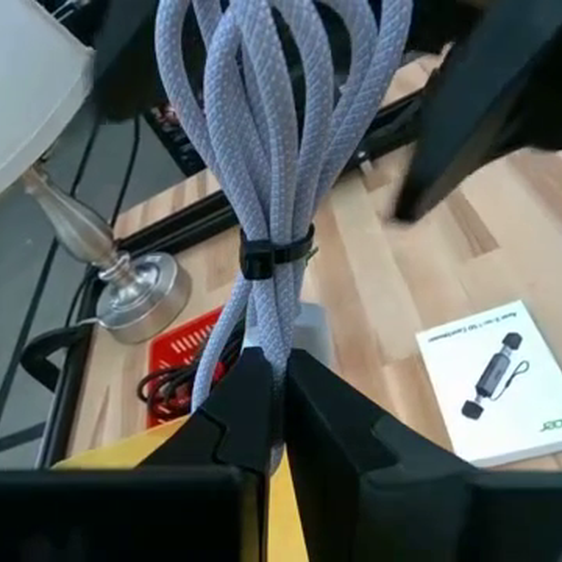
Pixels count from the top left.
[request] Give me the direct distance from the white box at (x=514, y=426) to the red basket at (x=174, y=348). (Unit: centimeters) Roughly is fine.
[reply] 31 cm
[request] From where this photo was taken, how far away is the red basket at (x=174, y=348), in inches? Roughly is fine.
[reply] 21 in
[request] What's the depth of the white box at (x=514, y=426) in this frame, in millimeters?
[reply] 333 mm
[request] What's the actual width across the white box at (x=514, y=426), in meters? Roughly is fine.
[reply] 0.08 m
